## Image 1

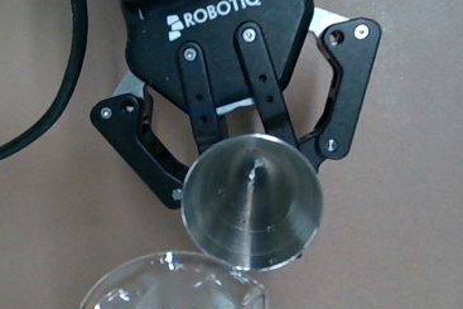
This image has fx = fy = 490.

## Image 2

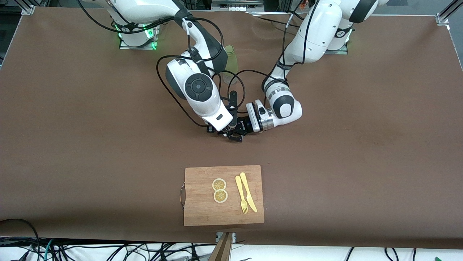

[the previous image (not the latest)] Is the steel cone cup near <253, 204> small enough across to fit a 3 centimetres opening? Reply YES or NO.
NO
